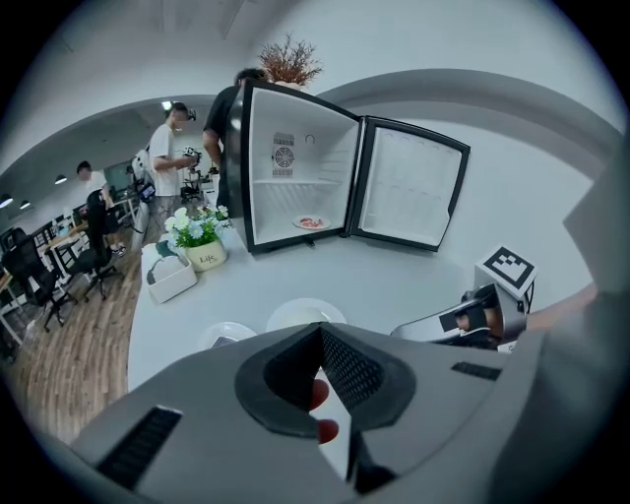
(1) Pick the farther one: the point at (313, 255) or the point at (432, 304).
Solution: The point at (313, 255).
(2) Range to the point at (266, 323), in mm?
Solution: 271 mm.
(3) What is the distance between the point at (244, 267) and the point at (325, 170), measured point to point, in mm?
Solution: 528 mm.
